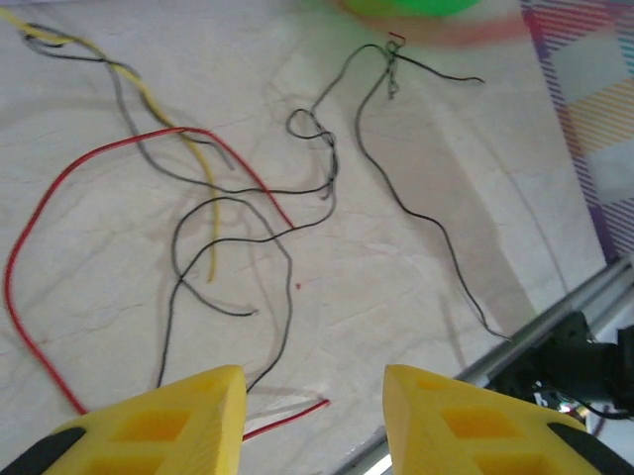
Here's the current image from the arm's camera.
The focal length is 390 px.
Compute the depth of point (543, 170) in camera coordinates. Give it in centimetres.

It's about 52.8 cm away.

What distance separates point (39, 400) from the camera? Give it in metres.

About 0.200 m from the camera.

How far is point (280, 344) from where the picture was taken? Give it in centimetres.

About 27.7 cm from the camera.

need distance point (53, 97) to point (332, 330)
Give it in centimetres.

Best guess: 24.1 cm.

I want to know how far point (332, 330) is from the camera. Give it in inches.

Point (332, 330) sits about 11.9 in away.

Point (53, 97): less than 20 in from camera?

Yes

